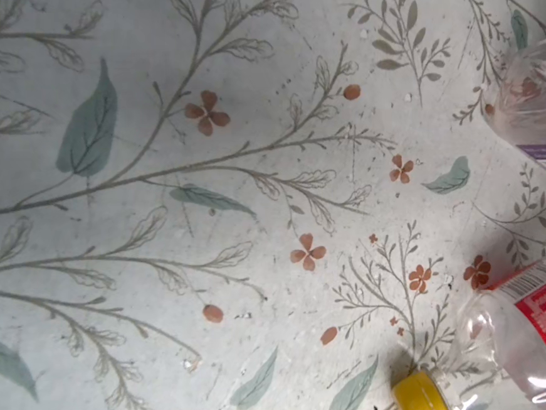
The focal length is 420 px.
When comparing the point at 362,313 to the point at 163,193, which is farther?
the point at 362,313

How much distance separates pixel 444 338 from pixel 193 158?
142 mm

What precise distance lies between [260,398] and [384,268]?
73 millimetres

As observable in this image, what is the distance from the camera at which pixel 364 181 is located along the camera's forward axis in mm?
181

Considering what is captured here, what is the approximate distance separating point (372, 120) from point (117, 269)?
0.111 meters

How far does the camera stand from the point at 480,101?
0.631ft

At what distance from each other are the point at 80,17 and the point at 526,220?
0.693ft

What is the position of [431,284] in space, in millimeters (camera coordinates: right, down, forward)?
(78, 36, 194)

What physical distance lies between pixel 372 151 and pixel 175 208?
8.2 centimetres

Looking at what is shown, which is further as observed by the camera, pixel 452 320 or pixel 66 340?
pixel 452 320

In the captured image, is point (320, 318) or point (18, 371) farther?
point (320, 318)

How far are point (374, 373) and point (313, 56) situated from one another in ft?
0.437

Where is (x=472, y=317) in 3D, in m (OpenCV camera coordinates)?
(0.103, 0.055, 0.200)

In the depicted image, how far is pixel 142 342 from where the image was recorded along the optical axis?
0.541 ft

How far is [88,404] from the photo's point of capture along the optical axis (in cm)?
16.2

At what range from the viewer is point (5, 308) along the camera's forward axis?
6.09 inches

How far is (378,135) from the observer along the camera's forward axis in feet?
0.593

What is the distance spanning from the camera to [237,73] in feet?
0.541

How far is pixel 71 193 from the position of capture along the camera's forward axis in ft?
0.512

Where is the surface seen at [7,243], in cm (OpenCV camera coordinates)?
(-7.9, 1.2, 15.3)

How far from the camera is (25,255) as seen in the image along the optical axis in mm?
155
